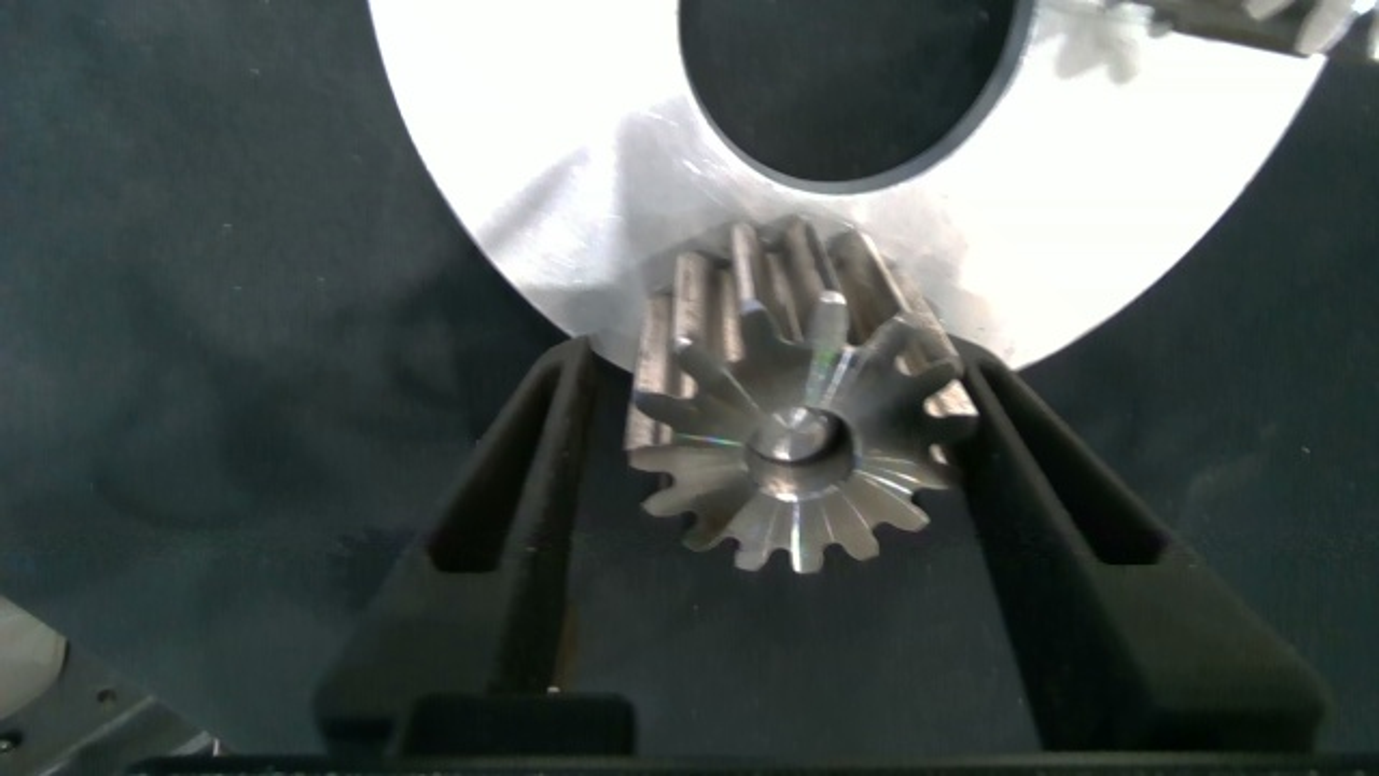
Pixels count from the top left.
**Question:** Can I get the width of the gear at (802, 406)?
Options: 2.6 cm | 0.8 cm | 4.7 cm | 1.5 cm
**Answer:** 4.7 cm

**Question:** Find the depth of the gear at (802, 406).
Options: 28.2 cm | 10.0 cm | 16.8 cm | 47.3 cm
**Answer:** 10.0 cm

